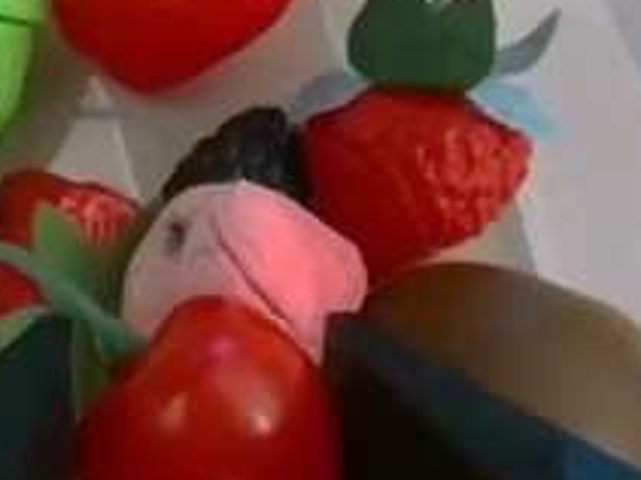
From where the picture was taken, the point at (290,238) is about 11 centimeters away.
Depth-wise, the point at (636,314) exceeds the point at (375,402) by 10 centimeters.
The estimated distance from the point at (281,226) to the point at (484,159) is 4 centimeters.
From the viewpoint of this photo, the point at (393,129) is 14 centimeters away.
